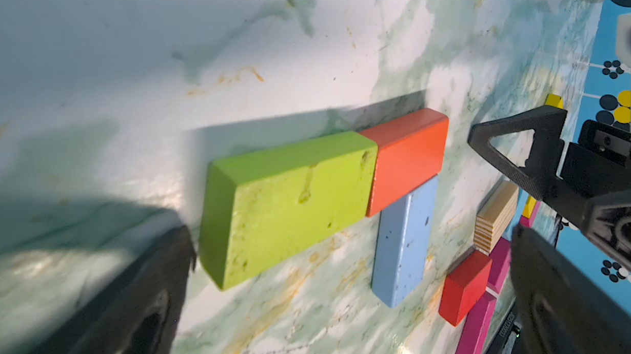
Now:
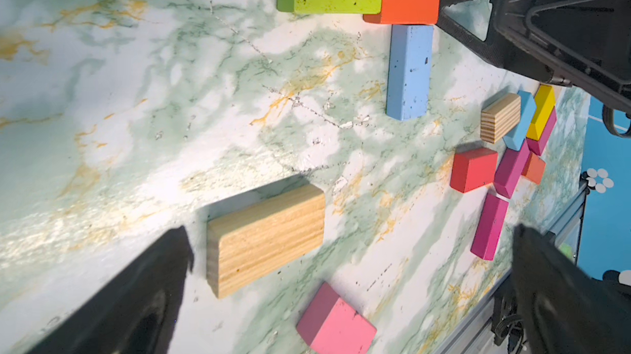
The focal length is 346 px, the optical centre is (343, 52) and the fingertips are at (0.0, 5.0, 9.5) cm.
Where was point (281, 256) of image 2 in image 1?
out of view
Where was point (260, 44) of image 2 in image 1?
[181, 324]
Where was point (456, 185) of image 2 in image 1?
[445, 312]
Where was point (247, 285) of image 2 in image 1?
out of view
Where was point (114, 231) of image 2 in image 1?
out of view
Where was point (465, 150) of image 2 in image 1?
[457, 265]
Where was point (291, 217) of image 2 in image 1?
out of view
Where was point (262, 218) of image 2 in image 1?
out of view
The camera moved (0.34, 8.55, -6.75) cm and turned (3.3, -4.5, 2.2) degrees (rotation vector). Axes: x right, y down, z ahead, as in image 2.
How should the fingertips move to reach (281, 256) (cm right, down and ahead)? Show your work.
In image 1: out of view, so can't triangulate
Depth ≈ 17.6 cm
Right of the camera ≈ -3.2 cm
Down from the camera ≈ 9.8 cm
Offset = (right, down, depth) - fingertips = (-3.2, 9.8, 17.6) - (0.0, 5.0, 9.5) = (-3.2, 4.8, 8.1) cm
Between the fingers? no
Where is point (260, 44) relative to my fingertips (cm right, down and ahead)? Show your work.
In image 1: (181, 324)
Lens distortion: small
Without the rotation = (181, 324) rotated by (-3.3, 4.5, -2.2) degrees = (217, 354)
Disparity in y = 354 - 44 = 310 px
Pixels from centre = 354 - 52 = 302 px
Depth = (focal length * move down - pixels from centre * move ahead) / disparity = (346 * 8.55 - 302 * (-6.75)) / 310 = (2958.3 - (-2038.5)) / 310 = 4996.8 / 310 = 16.1 cm
Right of the camera = (x - centre x) * depth / focal length = (260 - 343) * 16.1 / 346 = -3.9 cm
Down from the camera = (y - centre y) * depth / focal length = (44 - 52) * 16.1 / 346 = -0.4 cm
Offset = (right, down, depth) - fingertips = (-3.9, -0.4, 16.1) - (0.0, 5.0, 9.5) = (-3.9, -5.4, 6.6) cm
Between the fingers? no
